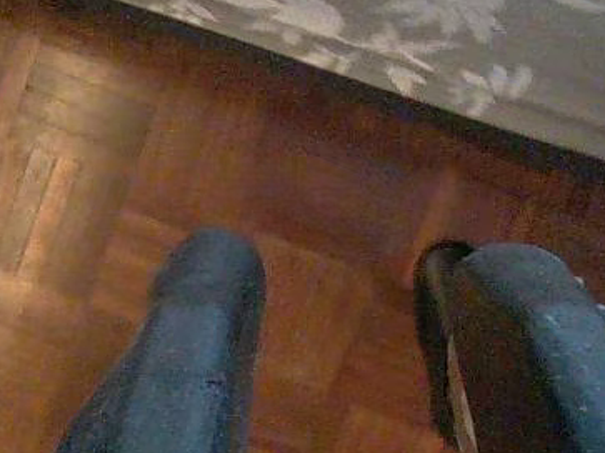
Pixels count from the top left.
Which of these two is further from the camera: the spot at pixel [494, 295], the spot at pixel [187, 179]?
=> The spot at pixel [187, 179].
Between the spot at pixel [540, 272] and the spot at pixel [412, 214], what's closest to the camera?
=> The spot at pixel [540, 272].
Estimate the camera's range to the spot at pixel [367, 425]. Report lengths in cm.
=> 68.3 cm.
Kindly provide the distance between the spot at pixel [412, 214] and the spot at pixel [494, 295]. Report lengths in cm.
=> 57.8 cm.
